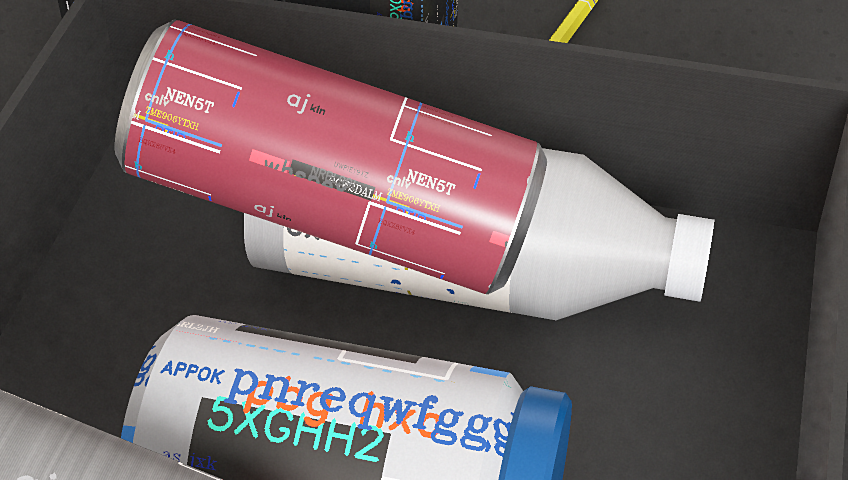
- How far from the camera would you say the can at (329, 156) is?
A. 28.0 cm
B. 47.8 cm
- B.
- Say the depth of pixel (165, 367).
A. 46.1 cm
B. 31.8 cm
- A.
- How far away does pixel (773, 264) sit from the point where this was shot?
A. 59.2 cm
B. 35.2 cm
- A.
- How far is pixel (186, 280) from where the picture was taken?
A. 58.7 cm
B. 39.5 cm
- A.
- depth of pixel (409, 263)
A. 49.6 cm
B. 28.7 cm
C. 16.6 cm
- A.
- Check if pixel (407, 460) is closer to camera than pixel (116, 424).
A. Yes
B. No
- A.
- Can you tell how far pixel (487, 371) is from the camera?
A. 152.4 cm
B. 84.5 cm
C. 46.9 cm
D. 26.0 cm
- C.
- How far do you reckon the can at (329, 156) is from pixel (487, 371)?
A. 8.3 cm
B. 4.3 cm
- A.
